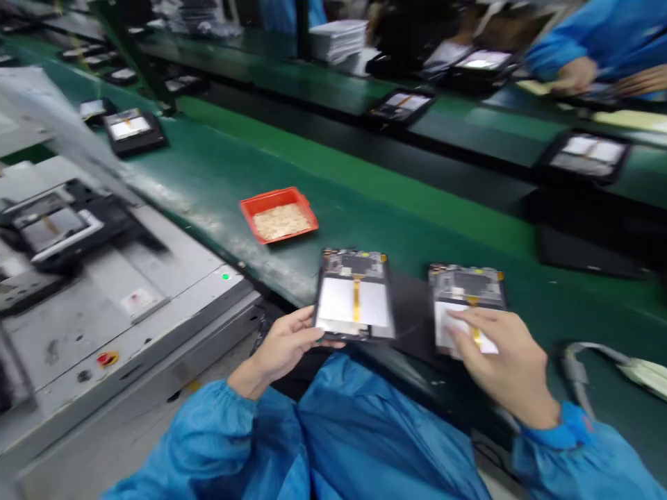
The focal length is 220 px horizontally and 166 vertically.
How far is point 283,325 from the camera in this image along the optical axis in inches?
12.03

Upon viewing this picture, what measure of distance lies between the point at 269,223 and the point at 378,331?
13.51 inches

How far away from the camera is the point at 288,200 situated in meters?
0.475

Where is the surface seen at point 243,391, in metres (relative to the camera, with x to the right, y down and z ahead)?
(-0.112, 0.231, 0.261)

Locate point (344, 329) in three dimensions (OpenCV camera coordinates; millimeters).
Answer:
(14, 148, 319)

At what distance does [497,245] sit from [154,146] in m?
0.944

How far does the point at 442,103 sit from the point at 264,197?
0.822 m

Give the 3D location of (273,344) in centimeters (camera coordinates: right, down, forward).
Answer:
(-7.8, 16.2, 27.9)

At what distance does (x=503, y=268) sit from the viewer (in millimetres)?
446

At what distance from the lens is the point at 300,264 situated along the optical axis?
45.1 cm

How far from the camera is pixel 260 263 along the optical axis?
0.447 meters

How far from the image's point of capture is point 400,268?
0.433m

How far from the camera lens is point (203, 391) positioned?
271 mm

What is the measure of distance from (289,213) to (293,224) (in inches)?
1.61

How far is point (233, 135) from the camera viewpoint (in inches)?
25.65

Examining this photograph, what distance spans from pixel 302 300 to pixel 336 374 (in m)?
0.255

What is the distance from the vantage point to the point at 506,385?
0.255m
